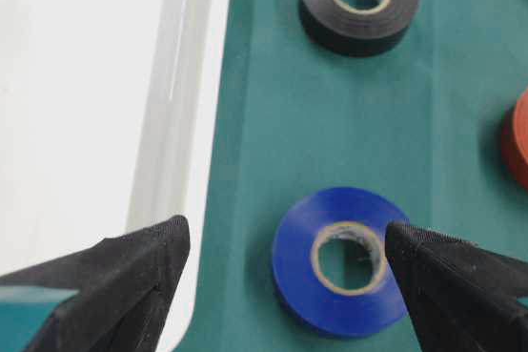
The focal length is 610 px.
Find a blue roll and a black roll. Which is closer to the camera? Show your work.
Blue roll: at (346, 213), depth: about 30.2 cm
Black roll: at (352, 31), depth: about 34.2 cm
Comparison: 30.2 < 34.2
Closer to the camera: blue roll
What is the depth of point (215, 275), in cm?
30.0
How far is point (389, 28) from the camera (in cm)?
34.5
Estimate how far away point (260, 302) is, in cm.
29.8
